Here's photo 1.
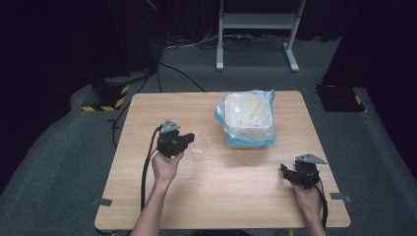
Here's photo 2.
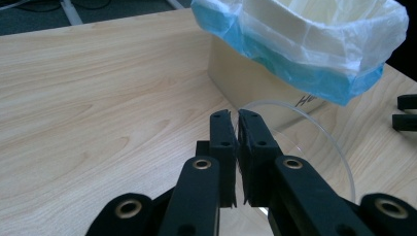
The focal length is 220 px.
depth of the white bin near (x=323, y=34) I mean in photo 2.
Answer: 0.168 meters.
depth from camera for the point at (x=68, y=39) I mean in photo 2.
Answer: 0.331 meters.
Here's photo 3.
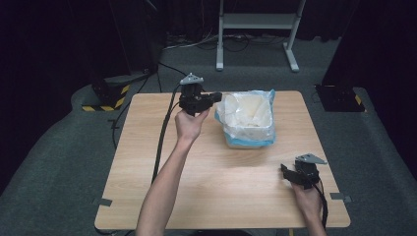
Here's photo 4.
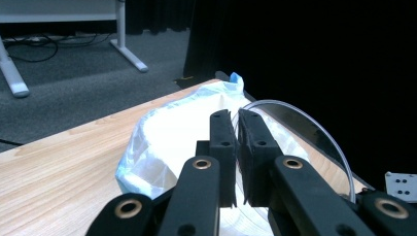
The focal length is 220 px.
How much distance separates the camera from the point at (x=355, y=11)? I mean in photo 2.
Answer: 0.260 meters.
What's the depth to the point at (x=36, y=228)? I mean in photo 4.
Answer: 0.273 meters.
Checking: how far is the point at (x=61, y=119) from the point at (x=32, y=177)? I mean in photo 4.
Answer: 1.036 meters.
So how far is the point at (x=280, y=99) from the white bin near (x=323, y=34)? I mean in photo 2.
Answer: 0.088 meters.
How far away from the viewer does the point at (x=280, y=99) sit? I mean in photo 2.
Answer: 0.244 meters.
